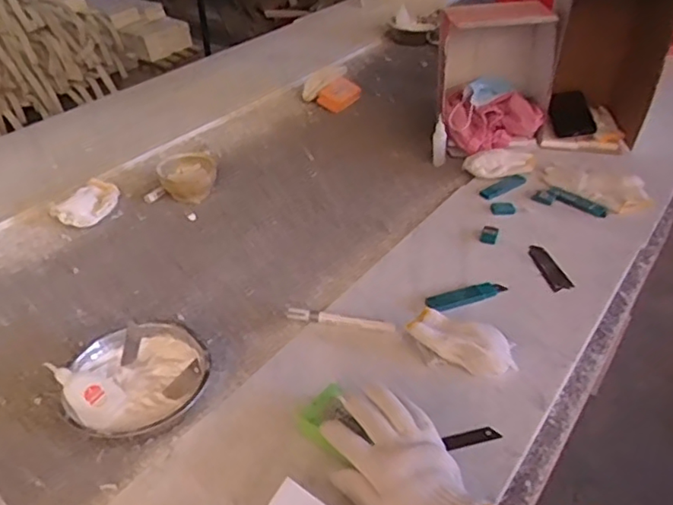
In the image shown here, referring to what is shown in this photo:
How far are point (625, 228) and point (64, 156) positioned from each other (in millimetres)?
1009

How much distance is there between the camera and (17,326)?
2.575 feet

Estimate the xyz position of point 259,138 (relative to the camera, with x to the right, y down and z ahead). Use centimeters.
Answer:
(-15.5, -22.9, 120.7)

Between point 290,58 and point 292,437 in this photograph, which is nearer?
point 292,437

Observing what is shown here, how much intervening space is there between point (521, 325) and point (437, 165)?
17.96 inches

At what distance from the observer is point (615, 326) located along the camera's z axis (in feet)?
2.686

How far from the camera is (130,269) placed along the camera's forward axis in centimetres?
88.3

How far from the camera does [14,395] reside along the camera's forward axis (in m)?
0.698

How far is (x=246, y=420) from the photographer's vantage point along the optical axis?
65.5 cm

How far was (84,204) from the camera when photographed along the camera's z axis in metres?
0.979

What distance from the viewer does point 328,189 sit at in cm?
105.9

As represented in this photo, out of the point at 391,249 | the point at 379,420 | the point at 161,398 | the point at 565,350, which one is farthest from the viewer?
the point at 391,249

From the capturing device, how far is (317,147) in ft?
3.897

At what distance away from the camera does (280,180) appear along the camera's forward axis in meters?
1.083

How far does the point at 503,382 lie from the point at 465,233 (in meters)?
0.319

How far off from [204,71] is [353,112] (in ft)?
1.448

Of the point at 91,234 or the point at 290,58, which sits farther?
the point at 290,58

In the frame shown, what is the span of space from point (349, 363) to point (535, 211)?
47.2 cm

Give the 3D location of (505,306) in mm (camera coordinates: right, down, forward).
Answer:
(232, 75, 824)

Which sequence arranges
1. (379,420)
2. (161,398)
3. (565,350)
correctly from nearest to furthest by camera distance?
(379,420) → (161,398) → (565,350)

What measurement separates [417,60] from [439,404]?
1141mm

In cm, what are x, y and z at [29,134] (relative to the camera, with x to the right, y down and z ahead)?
(-59.1, -22.6, 115.1)

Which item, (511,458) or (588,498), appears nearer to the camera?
(511,458)
